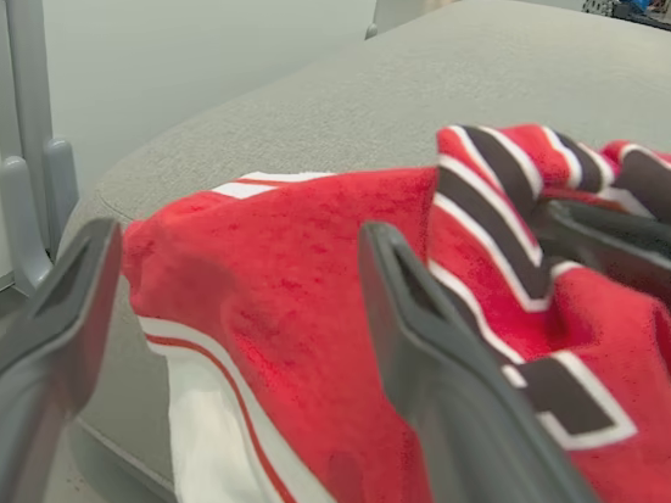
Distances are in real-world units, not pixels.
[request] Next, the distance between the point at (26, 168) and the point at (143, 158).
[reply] 29.5 cm
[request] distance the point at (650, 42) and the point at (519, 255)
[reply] 103.4 cm
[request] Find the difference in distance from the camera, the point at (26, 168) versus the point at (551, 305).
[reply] 54.9 cm
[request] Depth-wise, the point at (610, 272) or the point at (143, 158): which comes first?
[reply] the point at (610, 272)
